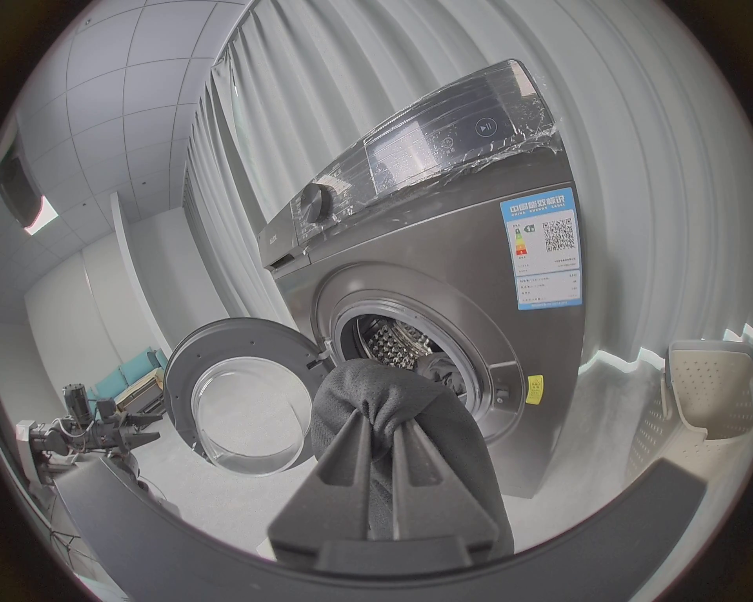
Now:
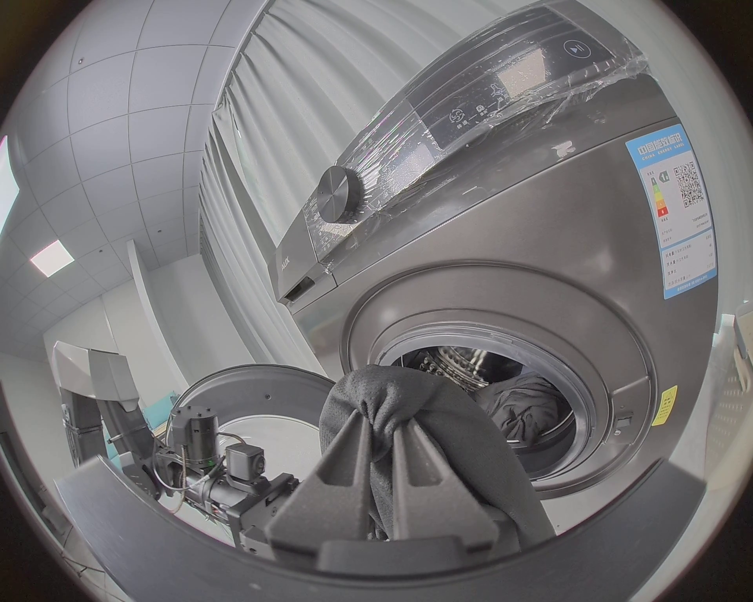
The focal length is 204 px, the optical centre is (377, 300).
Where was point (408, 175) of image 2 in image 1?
[359, 202]
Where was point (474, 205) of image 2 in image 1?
[397, 229]
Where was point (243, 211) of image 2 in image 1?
[232, 171]
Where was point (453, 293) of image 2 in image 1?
[385, 280]
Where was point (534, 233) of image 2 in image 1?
[430, 253]
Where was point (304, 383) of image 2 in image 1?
[280, 334]
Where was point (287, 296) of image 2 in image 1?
[272, 265]
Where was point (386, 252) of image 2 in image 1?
[344, 247]
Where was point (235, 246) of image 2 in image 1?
[221, 204]
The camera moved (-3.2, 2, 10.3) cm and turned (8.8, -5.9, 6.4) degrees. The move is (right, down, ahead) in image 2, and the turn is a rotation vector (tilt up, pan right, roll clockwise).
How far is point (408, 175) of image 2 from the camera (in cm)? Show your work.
Match in image 1: (359, 202)
Lens distortion: too large to triangulate
Depth by eye ≈ 14.6 cm
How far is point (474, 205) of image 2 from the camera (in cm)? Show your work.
Match in image 1: (397, 229)
Lens distortion: too large to triangulate
Depth by eye ≈ 13.3 cm
